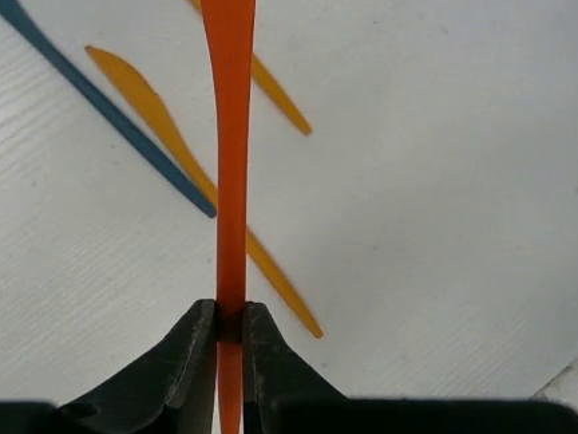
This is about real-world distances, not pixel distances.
(1) Give an estimate of the distance between point (351, 393) and point (208, 253).
Solution: Roughly 11.6 centimetres.
(2) How far would I have to move to get from point (458, 190) to point (59, 64) in a straight line?
Solution: Roughly 22.3 centimetres.
(3) How far is point (377, 336) from where the picture was taken?
Solution: Roughly 29.8 centimetres.
(4) I need to know which is nearer the camera, point (59, 64) or point (514, 318).
Solution: Point (59, 64).
(5) Depth reading at point (351, 393)?
Solution: Roughly 29.5 centimetres.
(6) Which is more close to camera, point (458, 190) or point (208, 253)?
Solution: Point (208, 253).
(7) Estimate, in the real 3D scene, the distance from point (59, 290) to point (377, 336).
Solution: Roughly 17.4 centimetres.
(8) Give me the depth of point (59, 290).
Solution: Roughly 24.6 centimetres.
